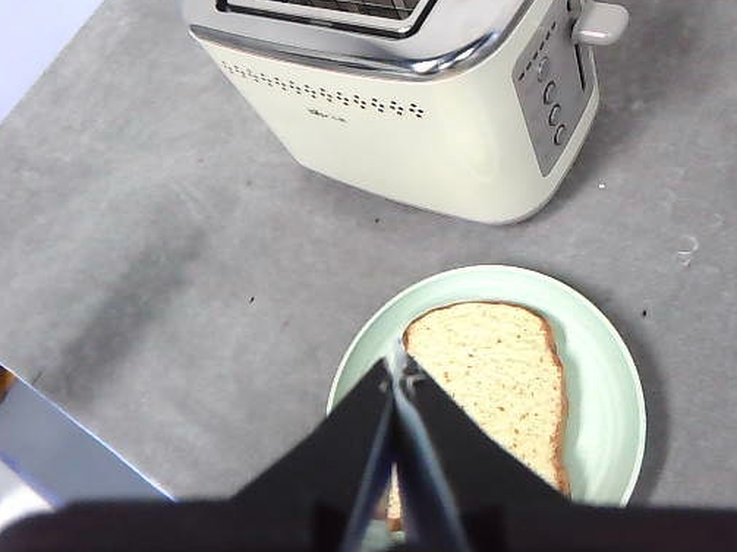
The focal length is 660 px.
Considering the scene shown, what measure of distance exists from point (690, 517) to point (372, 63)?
334 mm

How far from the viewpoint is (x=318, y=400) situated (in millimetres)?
489

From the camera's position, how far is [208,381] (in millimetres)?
536

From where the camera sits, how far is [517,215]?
1.519ft

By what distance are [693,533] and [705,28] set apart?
0.545m

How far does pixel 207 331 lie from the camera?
1.838 ft

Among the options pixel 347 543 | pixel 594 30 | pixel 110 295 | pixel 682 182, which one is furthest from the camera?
pixel 110 295

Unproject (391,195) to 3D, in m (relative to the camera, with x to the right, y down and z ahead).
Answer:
(0.018, -0.064, 0.517)

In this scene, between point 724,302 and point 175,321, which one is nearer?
point 724,302

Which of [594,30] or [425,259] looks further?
[425,259]

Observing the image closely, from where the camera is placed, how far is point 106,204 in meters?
0.686

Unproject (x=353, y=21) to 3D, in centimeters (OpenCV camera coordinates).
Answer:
(-0.9, -14.8, 37.9)

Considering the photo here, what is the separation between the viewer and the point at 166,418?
53.6 centimetres

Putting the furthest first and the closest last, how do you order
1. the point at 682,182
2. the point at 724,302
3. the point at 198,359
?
the point at 198,359
the point at 682,182
the point at 724,302

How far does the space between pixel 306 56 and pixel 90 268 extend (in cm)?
37.2

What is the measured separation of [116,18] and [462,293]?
0.652m

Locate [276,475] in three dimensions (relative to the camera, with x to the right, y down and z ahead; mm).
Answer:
(-12, 25, 87)

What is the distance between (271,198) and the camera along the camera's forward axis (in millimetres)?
601

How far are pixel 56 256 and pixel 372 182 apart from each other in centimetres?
36.1

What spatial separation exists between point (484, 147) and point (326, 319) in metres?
0.197

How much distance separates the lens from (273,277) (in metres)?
0.559

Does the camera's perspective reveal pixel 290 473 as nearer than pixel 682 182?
Yes

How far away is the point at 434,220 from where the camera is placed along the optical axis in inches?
20.44
